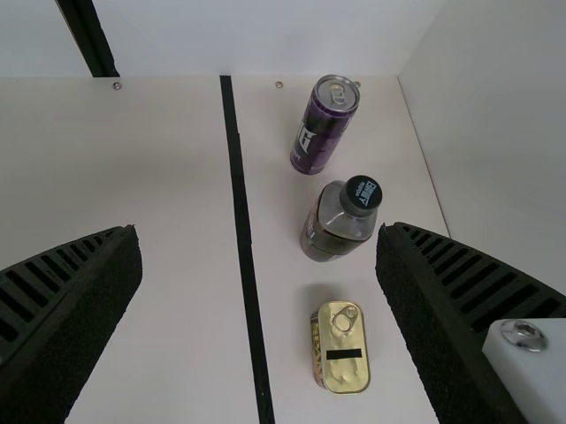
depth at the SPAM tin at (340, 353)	39.7cm
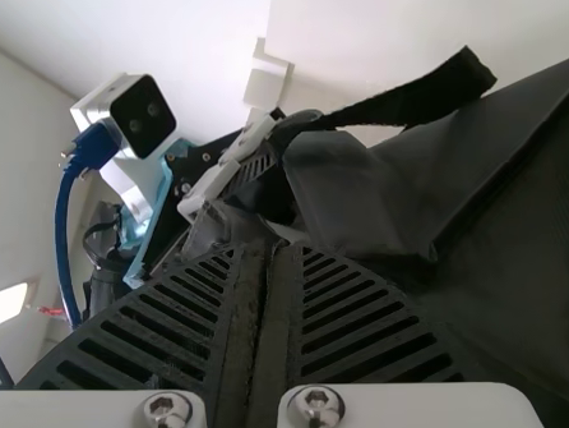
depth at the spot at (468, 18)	49.6cm
